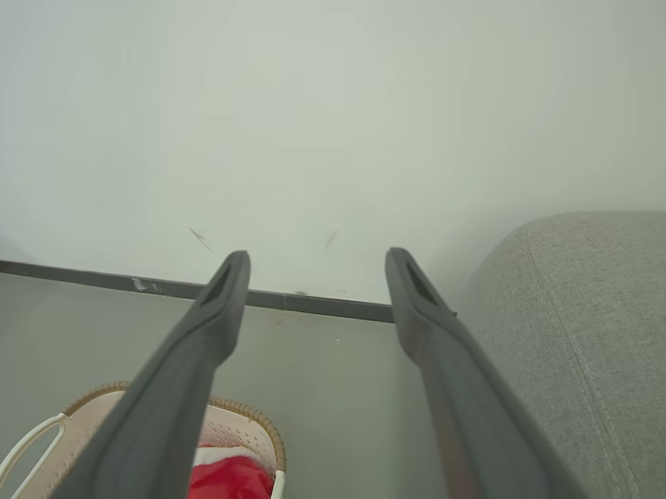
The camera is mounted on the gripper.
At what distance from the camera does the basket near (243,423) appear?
It's 382 mm away.

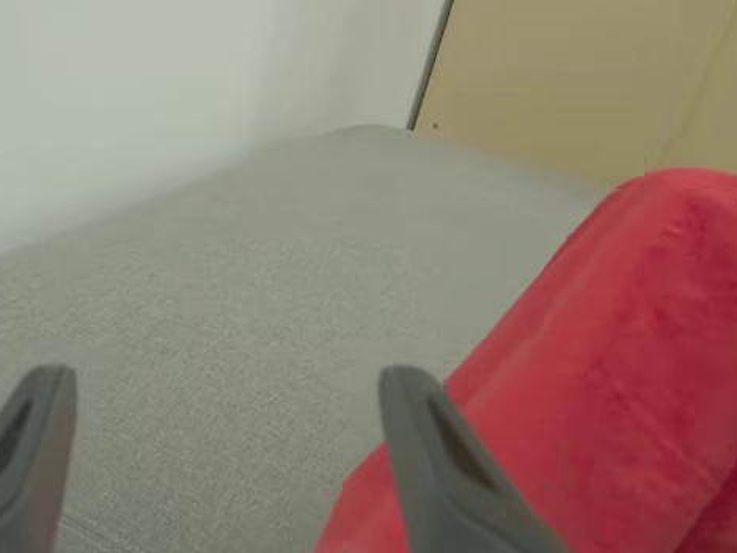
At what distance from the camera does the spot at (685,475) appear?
It's 182 mm away.

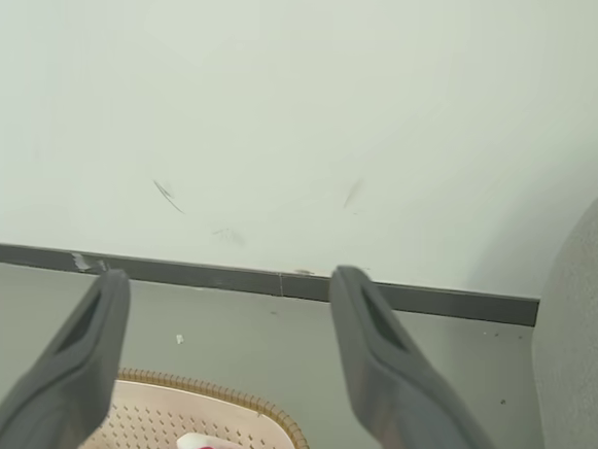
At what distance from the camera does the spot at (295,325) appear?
It's 680 mm away.

